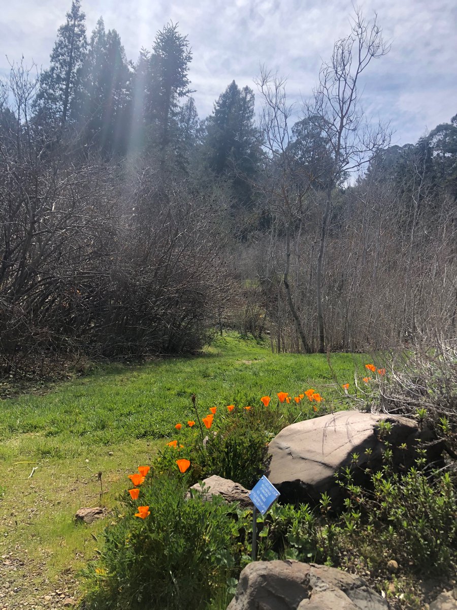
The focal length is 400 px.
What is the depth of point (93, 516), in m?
2.904
